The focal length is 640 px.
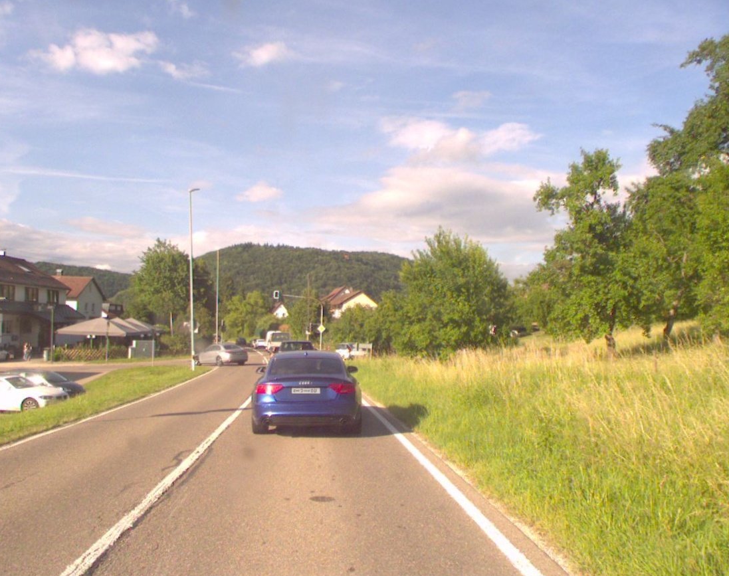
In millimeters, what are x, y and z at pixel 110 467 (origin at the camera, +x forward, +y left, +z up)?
(7366, 3066, -2134)

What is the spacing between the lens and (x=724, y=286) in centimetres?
2365

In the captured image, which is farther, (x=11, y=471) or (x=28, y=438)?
(x=28, y=438)

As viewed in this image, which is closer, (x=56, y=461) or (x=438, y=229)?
(x=56, y=461)

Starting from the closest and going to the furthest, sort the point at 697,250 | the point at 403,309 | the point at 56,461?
1. the point at 56,461
2. the point at 697,250
3. the point at 403,309

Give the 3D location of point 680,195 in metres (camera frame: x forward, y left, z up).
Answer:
(34.27, -15.58, 4.40)

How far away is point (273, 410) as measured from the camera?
956 cm

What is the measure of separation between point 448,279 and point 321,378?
20.4 metres

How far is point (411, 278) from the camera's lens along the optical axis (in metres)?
31.8

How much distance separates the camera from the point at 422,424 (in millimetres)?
10931

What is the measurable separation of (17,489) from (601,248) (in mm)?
22056

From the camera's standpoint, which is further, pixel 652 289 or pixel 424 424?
pixel 652 289

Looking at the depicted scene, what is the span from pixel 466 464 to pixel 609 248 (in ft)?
69.2

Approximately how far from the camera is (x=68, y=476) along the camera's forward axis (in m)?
6.93

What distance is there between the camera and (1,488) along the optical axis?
628cm

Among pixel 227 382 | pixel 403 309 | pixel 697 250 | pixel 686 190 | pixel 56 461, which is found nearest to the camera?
pixel 56 461

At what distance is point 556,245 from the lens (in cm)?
2503

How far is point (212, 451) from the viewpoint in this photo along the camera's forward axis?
8.63m

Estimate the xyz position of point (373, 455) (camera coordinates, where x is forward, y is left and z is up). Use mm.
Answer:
(8563, -96, -2230)

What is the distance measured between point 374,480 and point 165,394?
13.4m

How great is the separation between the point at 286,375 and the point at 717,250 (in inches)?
780

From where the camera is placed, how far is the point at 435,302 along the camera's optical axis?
99.2 ft

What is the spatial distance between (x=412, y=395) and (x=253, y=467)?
9.04m
